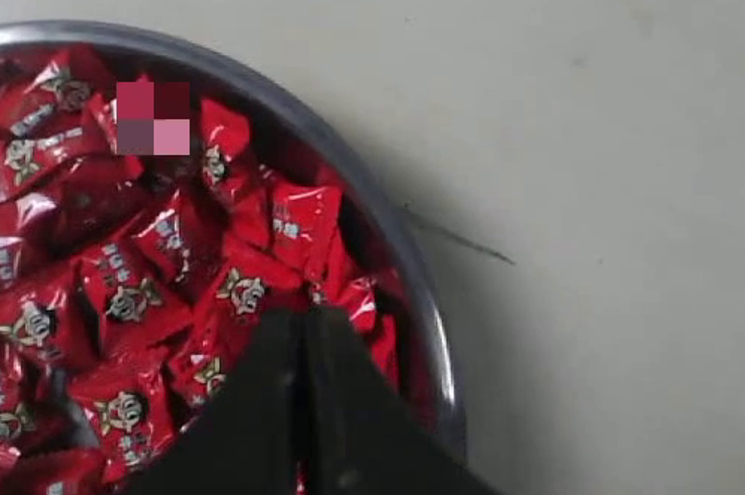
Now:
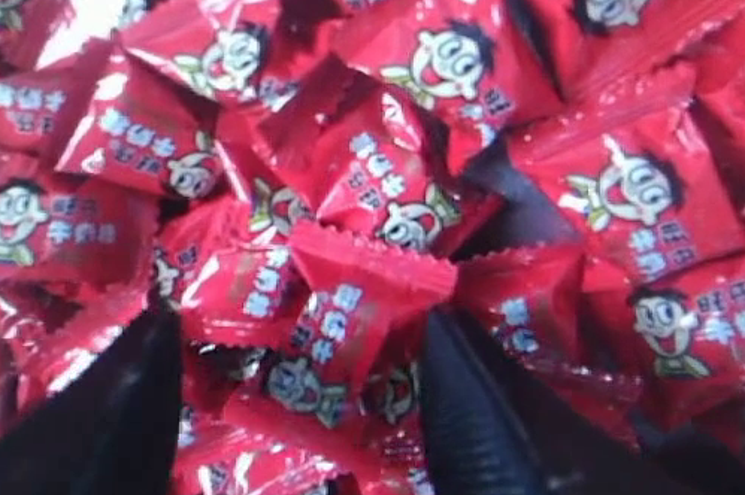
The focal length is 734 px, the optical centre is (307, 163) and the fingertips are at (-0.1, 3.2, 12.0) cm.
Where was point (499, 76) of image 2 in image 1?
[57, 337]
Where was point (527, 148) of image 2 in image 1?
[75, 384]
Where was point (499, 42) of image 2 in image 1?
[61, 319]
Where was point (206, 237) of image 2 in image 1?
out of view
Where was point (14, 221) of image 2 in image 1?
out of view
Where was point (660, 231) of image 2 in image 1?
[134, 437]
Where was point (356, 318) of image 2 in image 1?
out of view
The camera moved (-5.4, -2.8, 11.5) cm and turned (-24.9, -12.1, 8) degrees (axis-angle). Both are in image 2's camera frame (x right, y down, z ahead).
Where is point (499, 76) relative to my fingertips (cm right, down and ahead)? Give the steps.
Same point in image 1: (57, 337)
Lens distortion: small
Corrected for the turn = (57, 337) rotated by (24.9, 12.1, -8) degrees = (227, 33)
Disparity in x = 227 − 499 = -272 px
Pixels from centre = 227 − 307 = -80 px
Depth = (focal length × move right − pixels from centre × move ahead) ÷ disparity = (734 × (-5.4) − (-80) × 11.5) ÷ (-272) = (-3963.6 − (-920)) ÷ (-272) = -3043.6 ÷ (-272) = 11.2 cm
Right of the camera = (x − centre x) × depth ÷ focal length = (499 − 307) × 11.2 ÷ 734 = 2.9 cm
Down from the camera = (y − centre y) × depth ÷ focal length = (76 − 163) × 11.2 ÷ 734 = -1.3 cm
Offset = (right, down, depth) − fingertips = (2.9, -1.3, 11.2) − (-0.1, 3.2, 12.0) = (3.0, -4.5, -0.8) cm
Would closing now pinch that exact spot? no
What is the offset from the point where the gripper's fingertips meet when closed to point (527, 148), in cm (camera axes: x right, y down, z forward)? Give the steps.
Same point in image 1: (75, 384)
Lens distortion: small
Corrected for the turn = (75, 384) rotated by (24.9, 12.1, -8) degrees = (253, 73)
Disparity in x = 253 − 527 = -274 px
Pixels from centre = 253 − 307 = -54 px
Depth = (focal length × move right − pixels from centre × move ahead) ÷ disparity = (734 × (-5.4) − (-54) × 11.5) ÷ (-274) = (-3963.6 − (-621)) ÷ (-274) = -3342.6 ÷ (-274) = 12.2 cm
Right of the camera = (x − centre x) × depth ÷ focal length = (527 − 307) × 12.2 ÷ 734 = 3.7 cm
Down from the camera = (y − centre y) × depth ÷ focal length = (148 − 163) × 12.2 ÷ 734 = -0.2 cm
Offset = (right, down, depth) − fingertips = (3.7, -0.2, 12.2) − (-0.1, 3.2, 12.0) = (3.8, -3.4, 0.2) cm
Would closing now pinch that exact spot? no
